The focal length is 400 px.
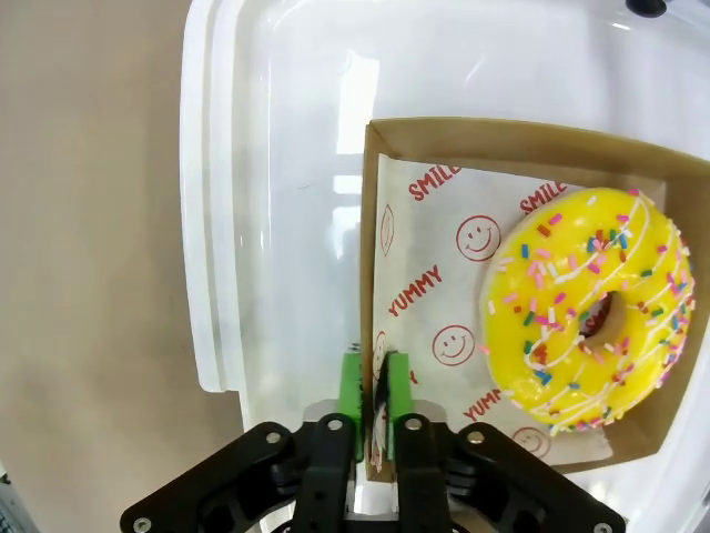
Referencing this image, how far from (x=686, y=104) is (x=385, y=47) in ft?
0.452

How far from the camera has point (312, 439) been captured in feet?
0.330

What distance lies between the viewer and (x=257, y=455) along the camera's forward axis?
0.306 ft

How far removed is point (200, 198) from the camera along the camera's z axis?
13.3cm

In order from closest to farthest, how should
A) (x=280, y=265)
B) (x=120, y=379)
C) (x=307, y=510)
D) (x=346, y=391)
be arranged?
(x=307, y=510) < (x=346, y=391) < (x=280, y=265) < (x=120, y=379)

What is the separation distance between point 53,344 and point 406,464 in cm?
21.2

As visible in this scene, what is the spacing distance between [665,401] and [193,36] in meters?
0.244

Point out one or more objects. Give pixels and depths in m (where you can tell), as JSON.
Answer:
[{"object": "cardboard box", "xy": [367, 221], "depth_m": 0.122}, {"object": "yellow donut", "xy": [588, 307]}]

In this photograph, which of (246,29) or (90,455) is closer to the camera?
(246,29)

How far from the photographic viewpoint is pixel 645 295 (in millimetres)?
118

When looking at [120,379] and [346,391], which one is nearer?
[346,391]

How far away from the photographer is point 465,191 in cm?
14.5

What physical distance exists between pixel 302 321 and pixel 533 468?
0.105m

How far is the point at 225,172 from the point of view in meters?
0.135

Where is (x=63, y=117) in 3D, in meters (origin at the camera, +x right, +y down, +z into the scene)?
(-0.147, -0.079, 0.153)

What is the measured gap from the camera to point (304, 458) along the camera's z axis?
98 mm

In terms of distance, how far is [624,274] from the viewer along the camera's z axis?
116 millimetres

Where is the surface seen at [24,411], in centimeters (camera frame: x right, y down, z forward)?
(-23.5, 9.7, 20.3)
